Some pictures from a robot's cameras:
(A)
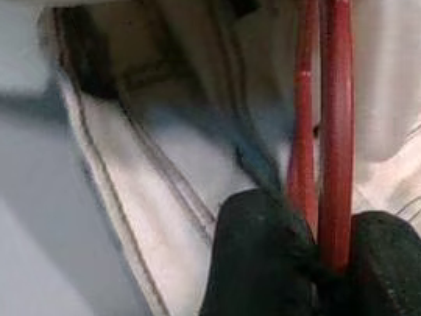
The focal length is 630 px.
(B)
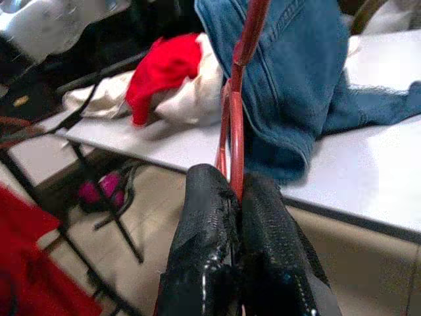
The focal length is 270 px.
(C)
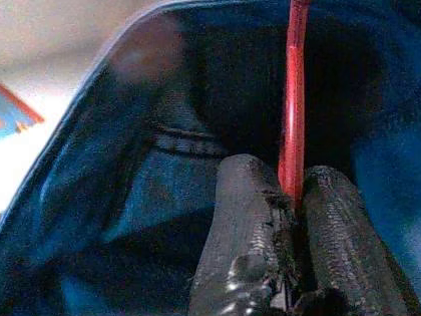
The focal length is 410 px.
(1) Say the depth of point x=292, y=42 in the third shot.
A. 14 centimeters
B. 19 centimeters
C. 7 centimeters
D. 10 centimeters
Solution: D
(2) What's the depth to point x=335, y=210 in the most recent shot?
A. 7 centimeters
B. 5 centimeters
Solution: A
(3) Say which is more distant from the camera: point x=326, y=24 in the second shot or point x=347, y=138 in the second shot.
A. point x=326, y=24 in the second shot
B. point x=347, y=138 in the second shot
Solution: B
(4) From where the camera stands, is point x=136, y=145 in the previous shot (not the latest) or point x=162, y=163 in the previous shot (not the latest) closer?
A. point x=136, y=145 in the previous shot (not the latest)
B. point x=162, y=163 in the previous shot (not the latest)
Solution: B
